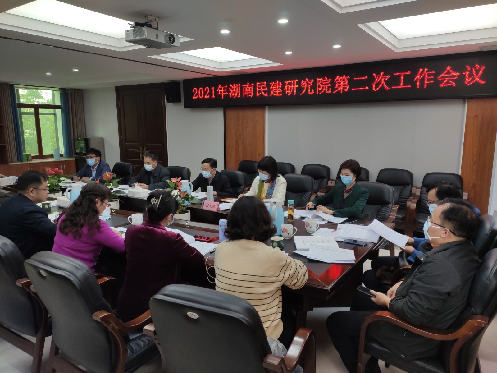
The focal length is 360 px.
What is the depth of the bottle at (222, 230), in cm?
259.1
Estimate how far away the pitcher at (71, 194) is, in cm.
347.5
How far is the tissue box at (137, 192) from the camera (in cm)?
427.6
